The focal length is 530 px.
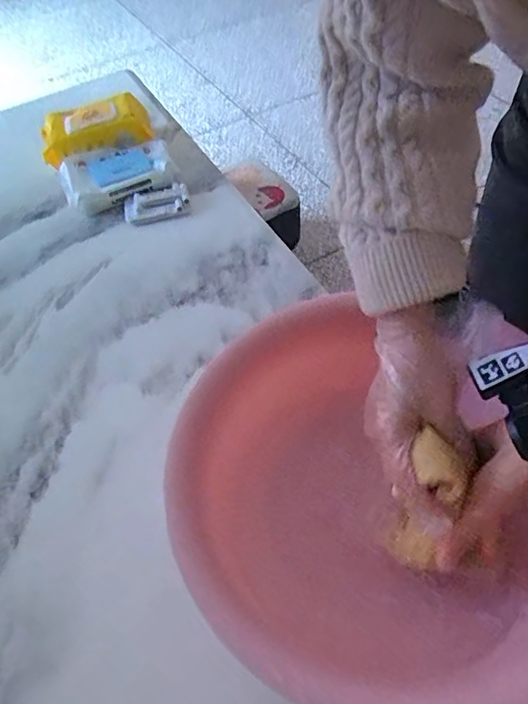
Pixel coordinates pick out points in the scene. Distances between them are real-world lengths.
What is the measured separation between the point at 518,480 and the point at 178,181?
726mm

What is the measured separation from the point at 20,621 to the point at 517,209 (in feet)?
2.124

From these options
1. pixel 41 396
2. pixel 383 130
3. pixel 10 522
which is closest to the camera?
pixel 383 130

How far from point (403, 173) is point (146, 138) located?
0.706 m

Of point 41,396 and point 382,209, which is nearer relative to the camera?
point 382,209

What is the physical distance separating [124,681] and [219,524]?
17.2cm

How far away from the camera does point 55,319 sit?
75.4 centimetres

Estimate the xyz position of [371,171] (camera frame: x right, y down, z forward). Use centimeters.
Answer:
(7.7, -13.0, 37.8)

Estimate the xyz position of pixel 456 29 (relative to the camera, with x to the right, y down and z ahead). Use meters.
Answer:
(0.128, -0.214, 0.350)

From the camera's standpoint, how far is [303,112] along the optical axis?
2.009 m

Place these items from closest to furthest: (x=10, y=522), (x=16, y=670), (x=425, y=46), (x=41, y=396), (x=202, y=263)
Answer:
1. (x=425, y=46)
2. (x=16, y=670)
3. (x=10, y=522)
4. (x=41, y=396)
5. (x=202, y=263)

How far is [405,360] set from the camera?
398 millimetres

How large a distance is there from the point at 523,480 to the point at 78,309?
0.622 metres

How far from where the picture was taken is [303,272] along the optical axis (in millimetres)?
774

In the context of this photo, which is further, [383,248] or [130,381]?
[130,381]

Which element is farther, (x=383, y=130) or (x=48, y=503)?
(x=48, y=503)

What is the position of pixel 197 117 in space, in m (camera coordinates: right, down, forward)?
(-0.258, -0.906, 2.036)

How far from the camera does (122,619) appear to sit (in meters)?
0.505

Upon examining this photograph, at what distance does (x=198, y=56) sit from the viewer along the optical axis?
2393 millimetres

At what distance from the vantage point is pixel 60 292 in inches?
31.02

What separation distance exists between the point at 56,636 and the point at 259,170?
1.228 metres

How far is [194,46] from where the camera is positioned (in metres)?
2.475

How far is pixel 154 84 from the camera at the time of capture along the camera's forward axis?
7.257ft
